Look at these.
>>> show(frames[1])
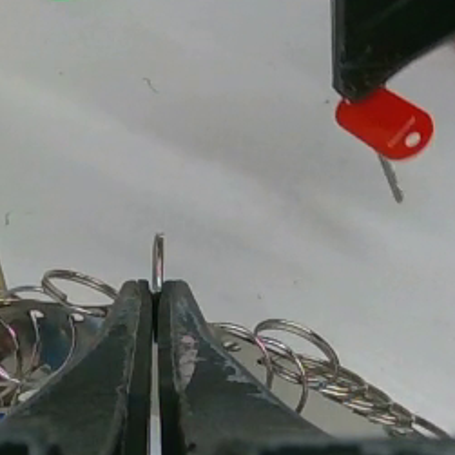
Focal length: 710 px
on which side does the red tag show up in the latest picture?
right
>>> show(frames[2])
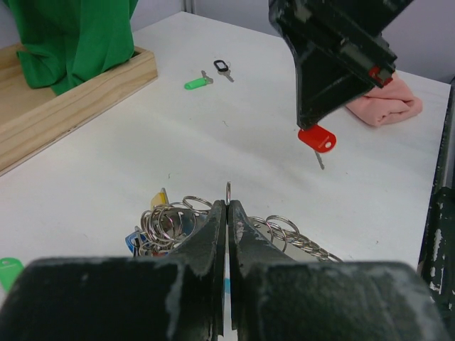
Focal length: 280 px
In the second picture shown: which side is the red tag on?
right
